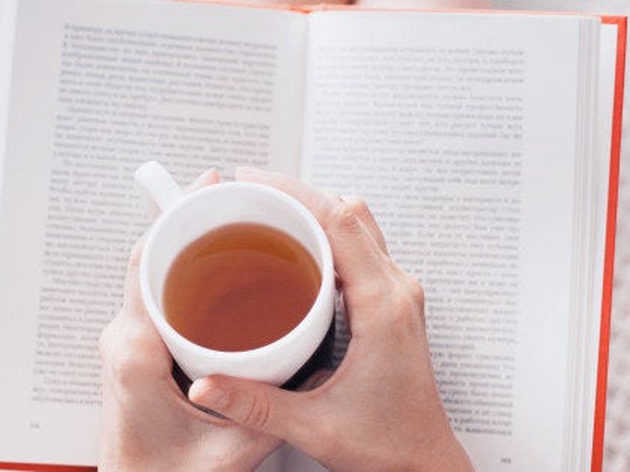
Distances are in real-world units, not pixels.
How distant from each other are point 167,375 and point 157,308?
78 mm

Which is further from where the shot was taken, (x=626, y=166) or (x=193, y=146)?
(x=626, y=166)

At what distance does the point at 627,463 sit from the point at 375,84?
329 mm

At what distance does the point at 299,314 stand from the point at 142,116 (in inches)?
7.6

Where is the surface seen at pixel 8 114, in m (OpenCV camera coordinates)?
(-0.20, -0.08, 0.57)

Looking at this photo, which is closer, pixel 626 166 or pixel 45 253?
pixel 45 253

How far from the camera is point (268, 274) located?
48 centimetres

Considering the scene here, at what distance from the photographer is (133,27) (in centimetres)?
58

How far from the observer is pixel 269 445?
1.62 ft

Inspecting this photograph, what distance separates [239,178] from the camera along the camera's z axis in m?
0.50

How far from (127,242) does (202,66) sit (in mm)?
124

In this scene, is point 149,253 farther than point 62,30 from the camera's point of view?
No

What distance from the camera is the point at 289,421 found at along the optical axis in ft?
1.49

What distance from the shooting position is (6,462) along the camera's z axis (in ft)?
1.87

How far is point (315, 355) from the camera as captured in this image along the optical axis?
47 cm

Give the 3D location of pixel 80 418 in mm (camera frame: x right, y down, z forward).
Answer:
(-152, 118, 576)

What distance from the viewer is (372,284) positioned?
47 cm

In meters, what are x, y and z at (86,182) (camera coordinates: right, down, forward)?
(-0.15, -0.03, 0.58)

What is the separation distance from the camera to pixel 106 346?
19.9 inches

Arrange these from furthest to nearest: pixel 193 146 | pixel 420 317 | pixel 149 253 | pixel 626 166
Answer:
pixel 626 166 → pixel 193 146 → pixel 420 317 → pixel 149 253

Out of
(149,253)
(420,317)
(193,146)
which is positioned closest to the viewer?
(149,253)

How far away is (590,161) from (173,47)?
0.91ft

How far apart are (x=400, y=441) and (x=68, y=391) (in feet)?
0.73
